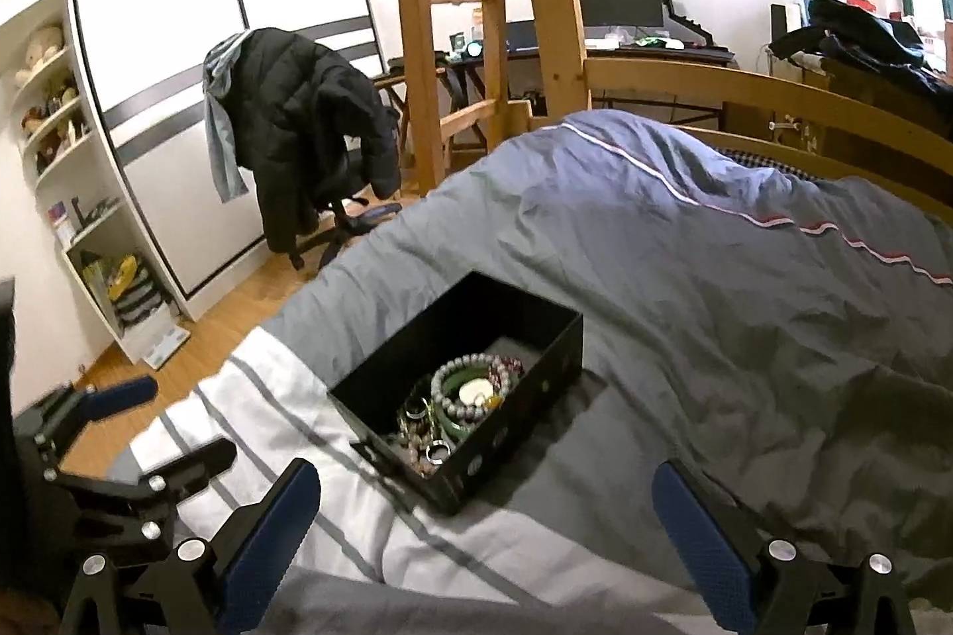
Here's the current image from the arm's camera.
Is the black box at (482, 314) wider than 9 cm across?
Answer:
yes
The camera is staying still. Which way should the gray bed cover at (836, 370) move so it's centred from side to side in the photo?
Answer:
left
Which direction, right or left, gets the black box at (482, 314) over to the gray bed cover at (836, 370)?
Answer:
right
